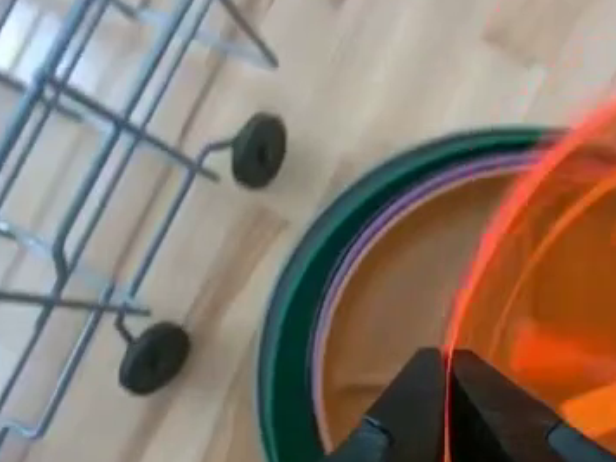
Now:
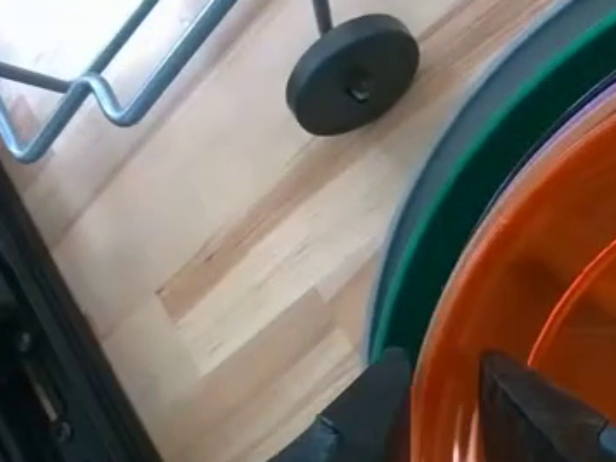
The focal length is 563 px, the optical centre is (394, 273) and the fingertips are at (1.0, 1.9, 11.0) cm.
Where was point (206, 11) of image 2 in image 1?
[71, 360]
